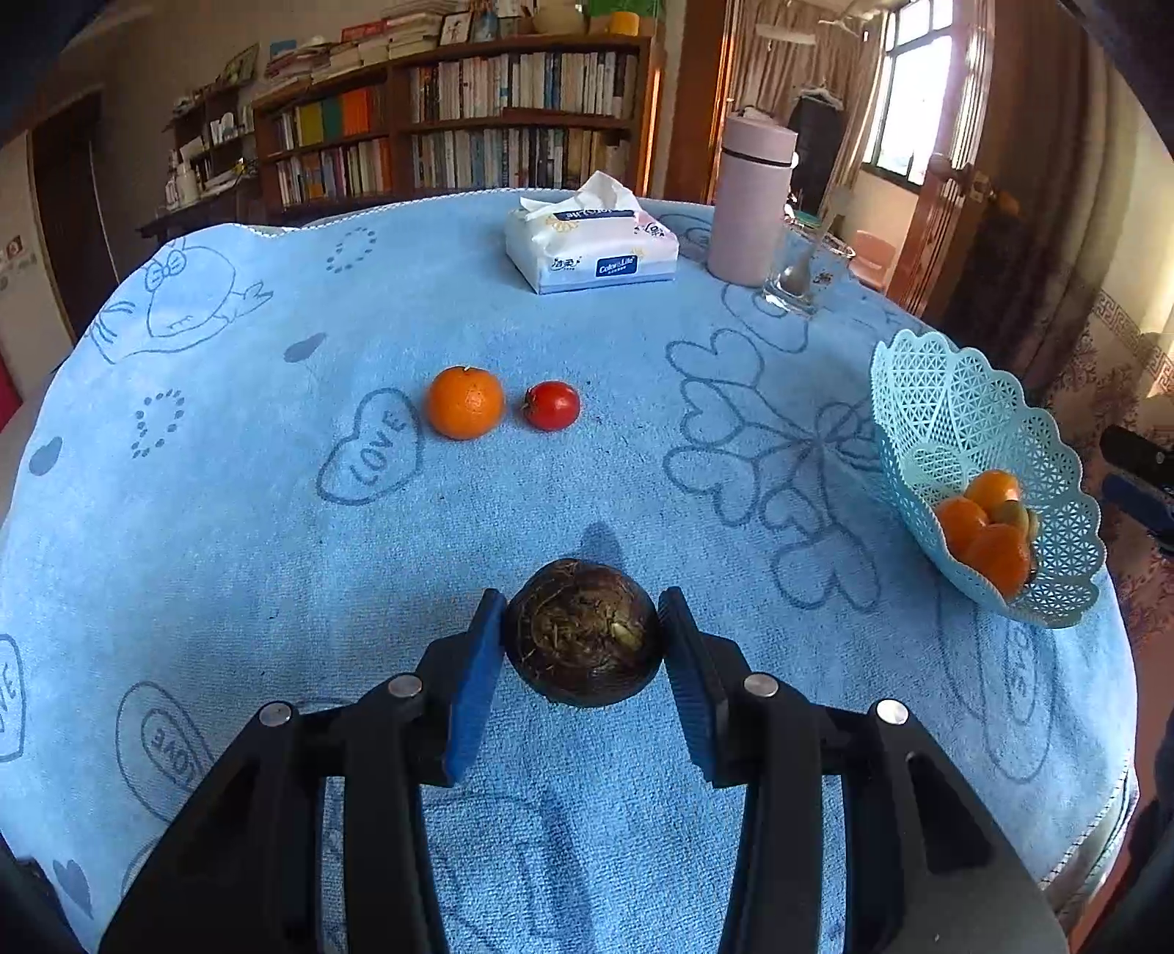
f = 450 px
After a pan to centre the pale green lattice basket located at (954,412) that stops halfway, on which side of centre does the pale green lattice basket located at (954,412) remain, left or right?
Right.
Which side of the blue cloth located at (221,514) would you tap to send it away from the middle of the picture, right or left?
Right.
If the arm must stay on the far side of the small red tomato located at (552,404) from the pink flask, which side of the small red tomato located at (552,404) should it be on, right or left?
Left.
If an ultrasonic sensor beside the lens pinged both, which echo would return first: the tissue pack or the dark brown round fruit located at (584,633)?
The dark brown round fruit.
